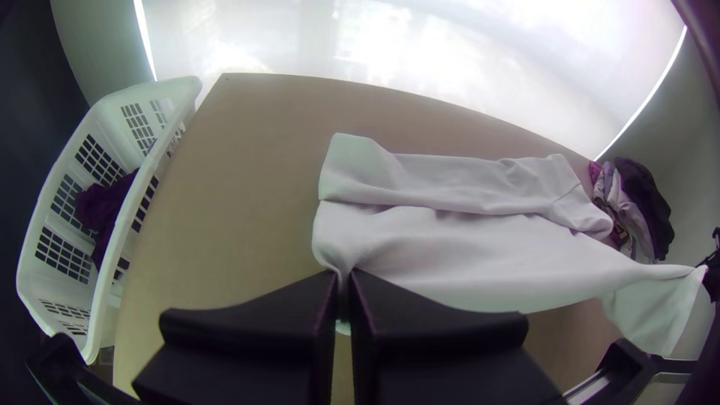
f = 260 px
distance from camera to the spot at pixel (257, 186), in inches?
14 in
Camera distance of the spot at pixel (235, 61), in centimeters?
65 cm
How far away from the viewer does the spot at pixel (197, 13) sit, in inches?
19 in
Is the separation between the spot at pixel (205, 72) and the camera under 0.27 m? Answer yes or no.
no
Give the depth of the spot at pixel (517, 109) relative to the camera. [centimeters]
71 cm
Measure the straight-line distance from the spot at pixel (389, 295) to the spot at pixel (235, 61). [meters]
0.82 m
